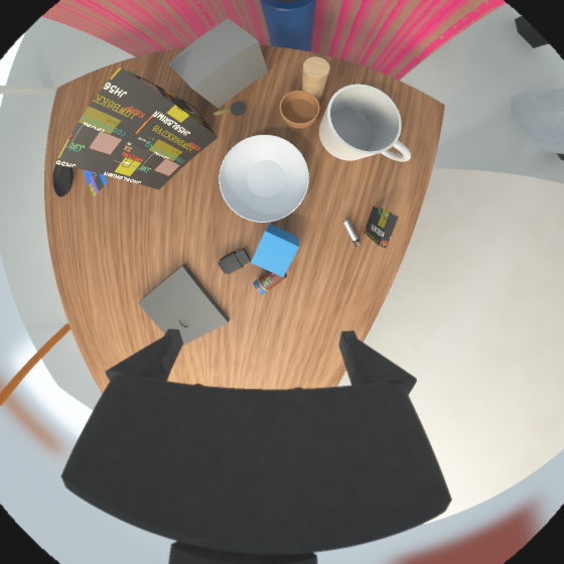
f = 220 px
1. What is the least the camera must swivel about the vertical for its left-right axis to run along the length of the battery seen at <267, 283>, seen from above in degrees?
Around 40°.
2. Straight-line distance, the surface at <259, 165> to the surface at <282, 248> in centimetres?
Around 12.6cm.
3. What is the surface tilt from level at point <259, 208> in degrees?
Around 36°.
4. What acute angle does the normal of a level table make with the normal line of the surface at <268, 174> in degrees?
Around 0°.
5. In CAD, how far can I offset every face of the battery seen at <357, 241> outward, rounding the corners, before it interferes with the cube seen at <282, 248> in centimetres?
Around 7.0cm.
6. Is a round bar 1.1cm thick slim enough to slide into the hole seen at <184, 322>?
Yes.
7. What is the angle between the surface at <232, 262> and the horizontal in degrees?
Around 1°.
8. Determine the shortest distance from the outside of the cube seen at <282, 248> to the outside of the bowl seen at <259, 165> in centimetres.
Around 0.8cm.
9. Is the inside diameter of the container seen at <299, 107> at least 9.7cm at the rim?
No.
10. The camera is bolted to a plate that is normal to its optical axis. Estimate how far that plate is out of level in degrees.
Around 26°.
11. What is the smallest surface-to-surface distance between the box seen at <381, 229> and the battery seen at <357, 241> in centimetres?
Around 1.2cm.
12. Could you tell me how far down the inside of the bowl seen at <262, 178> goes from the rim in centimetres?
Around 3.0cm.
